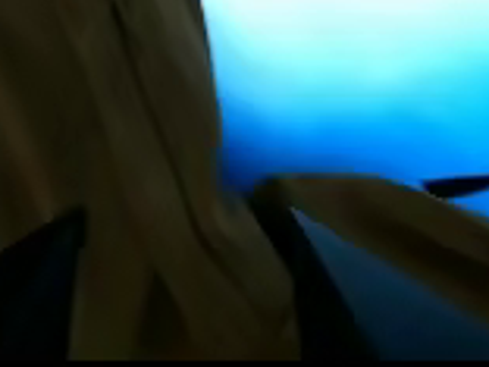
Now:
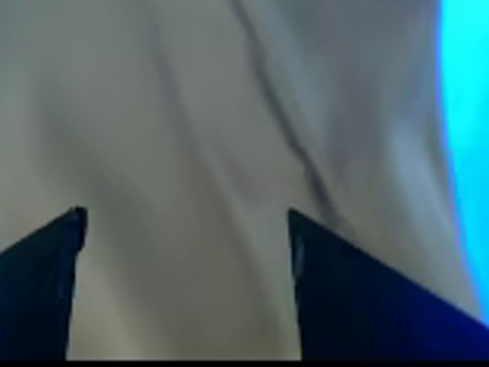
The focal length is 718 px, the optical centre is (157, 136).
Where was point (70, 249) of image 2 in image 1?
on the gripper
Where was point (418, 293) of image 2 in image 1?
on the gripper
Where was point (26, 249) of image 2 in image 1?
on the gripper
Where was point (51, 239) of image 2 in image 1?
on the gripper
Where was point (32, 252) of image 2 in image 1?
on the gripper
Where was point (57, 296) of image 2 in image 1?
on the gripper
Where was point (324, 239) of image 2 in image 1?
on the gripper
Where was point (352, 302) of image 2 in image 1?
on the gripper
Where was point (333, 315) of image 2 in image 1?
on the gripper
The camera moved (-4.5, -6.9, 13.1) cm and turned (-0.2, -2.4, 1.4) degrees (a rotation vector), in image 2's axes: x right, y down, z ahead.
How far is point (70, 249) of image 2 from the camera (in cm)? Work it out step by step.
In image 1: it moves with the camera, so can't triangulate
Depth by eye: about 14.8 cm
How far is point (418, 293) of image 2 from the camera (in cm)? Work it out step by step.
In image 1: it moves with the camera, so can't triangulate
Depth by eye: about 12.1 cm
